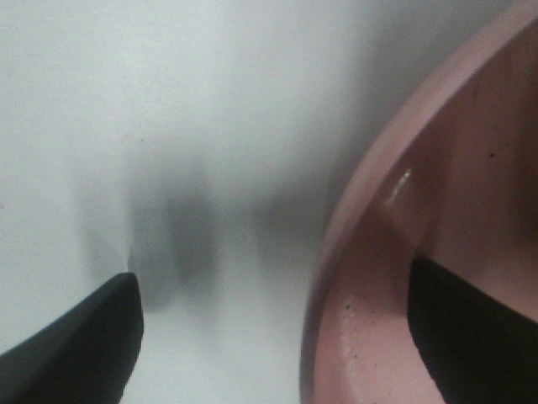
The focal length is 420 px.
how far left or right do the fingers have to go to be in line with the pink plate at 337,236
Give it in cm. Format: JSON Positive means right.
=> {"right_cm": 1.8}
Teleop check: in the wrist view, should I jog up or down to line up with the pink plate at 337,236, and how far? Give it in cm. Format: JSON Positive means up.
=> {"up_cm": 1.9}
